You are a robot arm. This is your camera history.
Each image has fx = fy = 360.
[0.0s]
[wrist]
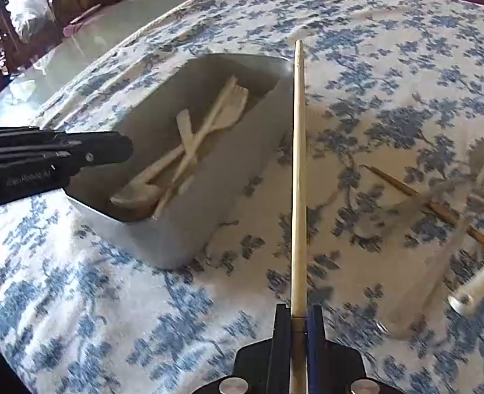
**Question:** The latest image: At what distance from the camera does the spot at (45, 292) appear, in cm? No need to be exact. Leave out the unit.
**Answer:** 27

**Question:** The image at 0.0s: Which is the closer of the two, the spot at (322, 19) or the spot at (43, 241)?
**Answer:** spot at (43, 241)

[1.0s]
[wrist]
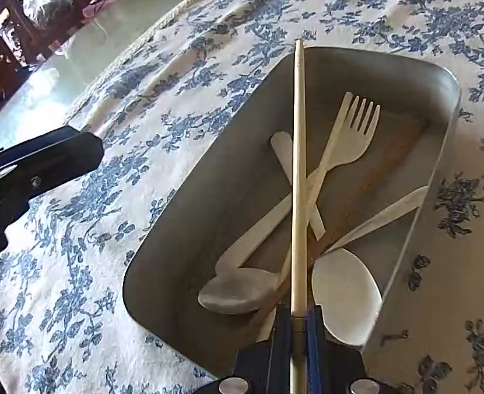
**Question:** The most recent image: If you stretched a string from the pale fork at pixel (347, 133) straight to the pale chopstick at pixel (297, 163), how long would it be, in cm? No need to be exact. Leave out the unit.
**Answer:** 9

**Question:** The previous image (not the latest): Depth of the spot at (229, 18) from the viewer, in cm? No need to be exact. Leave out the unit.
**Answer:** 58

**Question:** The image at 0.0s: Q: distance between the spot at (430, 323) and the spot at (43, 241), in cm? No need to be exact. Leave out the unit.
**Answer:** 33

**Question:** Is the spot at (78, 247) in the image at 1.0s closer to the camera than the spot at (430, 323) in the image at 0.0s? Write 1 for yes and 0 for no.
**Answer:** 0

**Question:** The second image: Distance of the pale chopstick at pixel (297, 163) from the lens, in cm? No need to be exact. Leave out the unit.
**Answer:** 16

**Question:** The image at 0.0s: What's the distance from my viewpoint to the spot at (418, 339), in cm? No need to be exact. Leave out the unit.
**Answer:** 17

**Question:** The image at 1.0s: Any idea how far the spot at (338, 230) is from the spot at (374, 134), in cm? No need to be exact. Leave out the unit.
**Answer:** 8

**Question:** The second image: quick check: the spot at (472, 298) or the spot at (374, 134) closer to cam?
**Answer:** spot at (472, 298)

